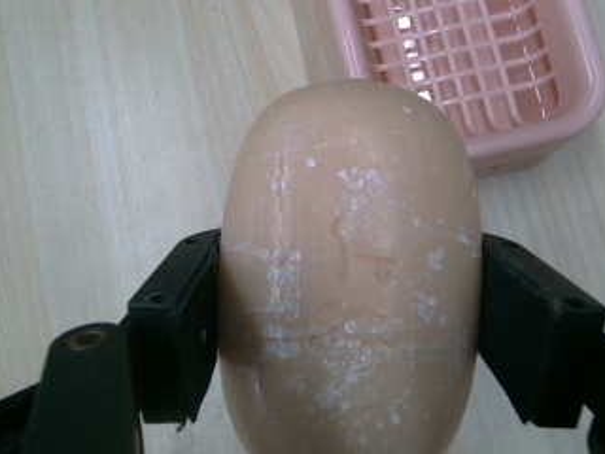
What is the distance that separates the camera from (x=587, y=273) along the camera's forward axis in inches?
6.30

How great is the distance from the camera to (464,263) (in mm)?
79

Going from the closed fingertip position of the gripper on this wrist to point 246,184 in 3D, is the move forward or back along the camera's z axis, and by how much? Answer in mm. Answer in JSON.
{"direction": "back", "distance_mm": 32}

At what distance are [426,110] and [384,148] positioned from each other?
15 mm

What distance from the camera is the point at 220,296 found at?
0.274 ft

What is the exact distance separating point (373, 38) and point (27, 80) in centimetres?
15.5

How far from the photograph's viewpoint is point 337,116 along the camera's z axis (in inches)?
3.04

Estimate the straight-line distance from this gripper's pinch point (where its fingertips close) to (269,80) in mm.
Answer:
98

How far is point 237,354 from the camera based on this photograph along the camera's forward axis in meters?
0.080

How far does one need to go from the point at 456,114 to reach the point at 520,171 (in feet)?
0.114

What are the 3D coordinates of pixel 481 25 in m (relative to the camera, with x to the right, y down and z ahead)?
(0.072, -0.081, 0.165)

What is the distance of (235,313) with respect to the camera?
80mm

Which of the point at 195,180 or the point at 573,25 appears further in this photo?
the point at 195,180

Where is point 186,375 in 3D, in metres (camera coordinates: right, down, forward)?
(-0.020, 0.025, 0.069)

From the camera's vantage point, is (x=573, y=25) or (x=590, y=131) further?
(x=590, y=131)

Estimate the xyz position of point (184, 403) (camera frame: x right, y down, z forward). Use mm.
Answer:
(-20, 30, 69)

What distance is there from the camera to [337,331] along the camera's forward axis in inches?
2.83

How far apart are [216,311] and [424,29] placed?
14.5 cm

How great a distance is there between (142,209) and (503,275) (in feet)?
0.472

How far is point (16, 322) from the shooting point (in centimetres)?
17.1

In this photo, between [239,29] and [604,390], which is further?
[239,29]

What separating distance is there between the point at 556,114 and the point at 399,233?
0.107m

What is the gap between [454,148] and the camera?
0.269 ft

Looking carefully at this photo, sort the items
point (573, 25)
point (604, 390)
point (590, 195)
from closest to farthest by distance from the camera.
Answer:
1. point (604, 390)
2. point (573, 25)
3. point (590, 195)

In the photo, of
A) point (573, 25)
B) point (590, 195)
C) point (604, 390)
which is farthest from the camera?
point (590, 195)

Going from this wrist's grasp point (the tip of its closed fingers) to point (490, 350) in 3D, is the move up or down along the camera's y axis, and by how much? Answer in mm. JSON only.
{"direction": "down", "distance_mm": 18}

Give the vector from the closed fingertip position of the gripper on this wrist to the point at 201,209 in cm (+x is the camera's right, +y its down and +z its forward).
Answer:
(-5.2, -1.4, 6.0)
